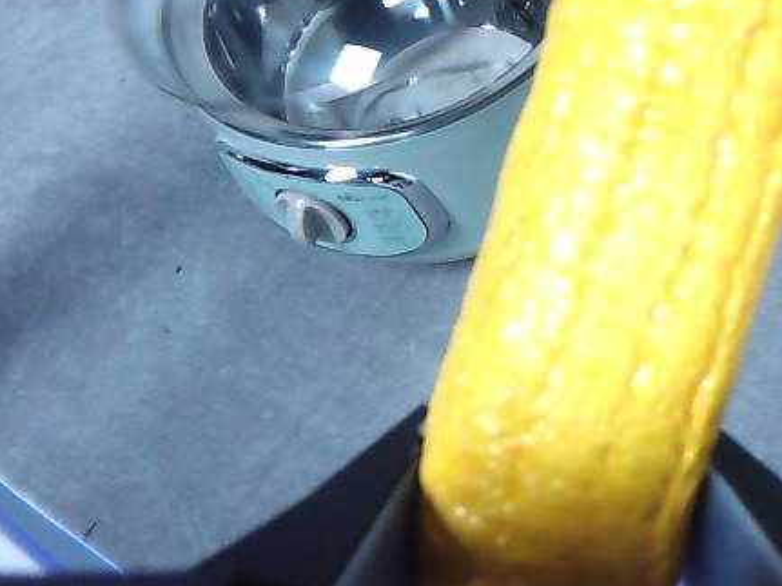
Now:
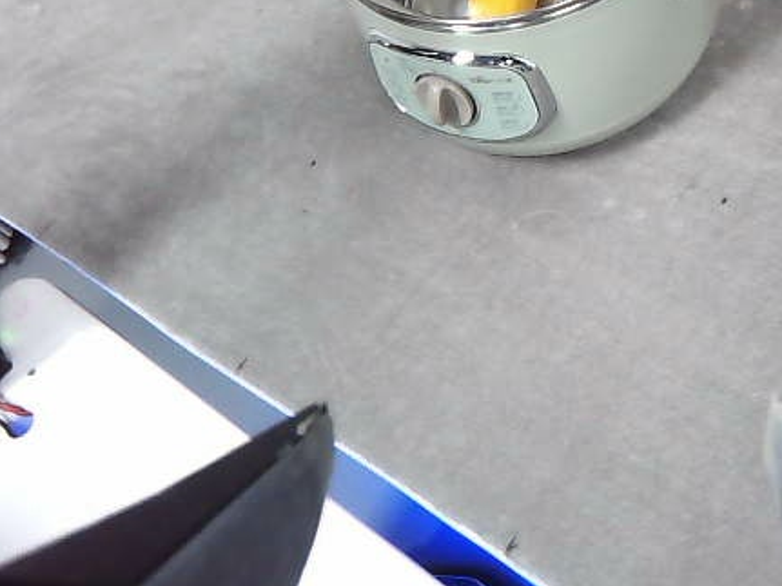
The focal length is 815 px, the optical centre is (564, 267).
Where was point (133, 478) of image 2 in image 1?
out of view
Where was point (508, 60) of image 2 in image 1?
[382, 177]
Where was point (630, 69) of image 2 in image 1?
hidden
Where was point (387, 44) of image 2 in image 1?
[240, 157]
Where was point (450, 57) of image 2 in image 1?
[316, 173]
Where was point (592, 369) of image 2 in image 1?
hidden
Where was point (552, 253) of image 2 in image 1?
hidden
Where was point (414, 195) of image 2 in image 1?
[296, 308]
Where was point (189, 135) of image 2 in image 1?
[37, 235]
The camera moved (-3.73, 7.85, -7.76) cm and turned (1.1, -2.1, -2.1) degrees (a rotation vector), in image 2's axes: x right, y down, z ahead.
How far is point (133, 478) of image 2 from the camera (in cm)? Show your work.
Match in image 1: out of view, so can't triangulate
Depth by eye: about 50.6 cm
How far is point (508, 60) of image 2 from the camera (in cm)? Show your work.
Match in image 1: (382, 177)
Lens distortion: small
Without the rotation = (382, 177) rotated by (-1.1, 2.1, 2.1) degrees = (417, 187)
Parallax in y = 187 - 60 = 127 px
Pixels from centre = 187 - 267 = -80 px
Depth = (focal length * move down - pixels from centre * move ahead) / parallax = (815 * 7.85 - (-80) * (-7.76)) / 127 = (6397.75 - 620.8) / 127 = 5776.95 / 127 = 45.5 cm
